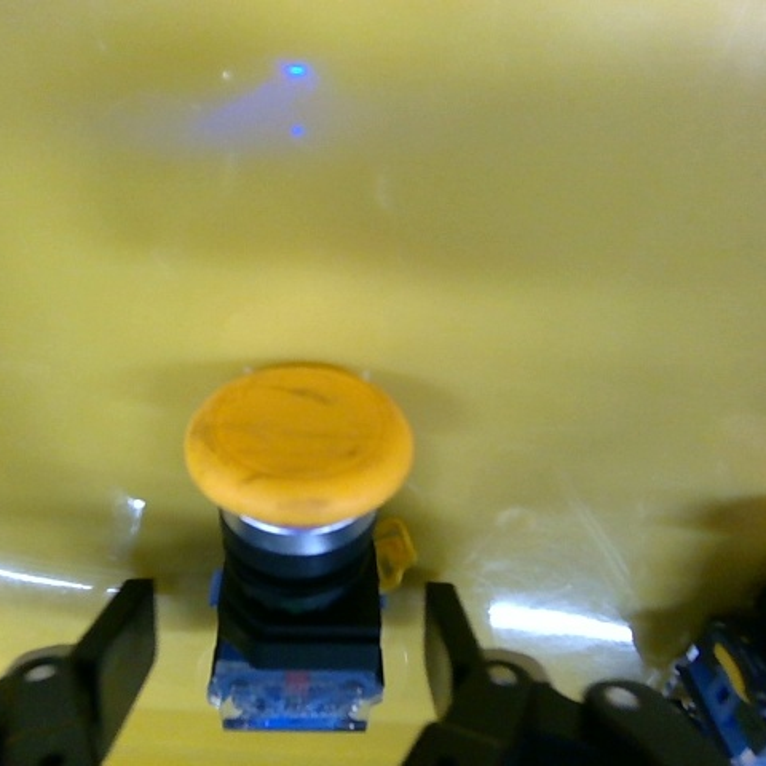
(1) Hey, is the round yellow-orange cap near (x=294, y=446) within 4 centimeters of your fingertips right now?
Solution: no
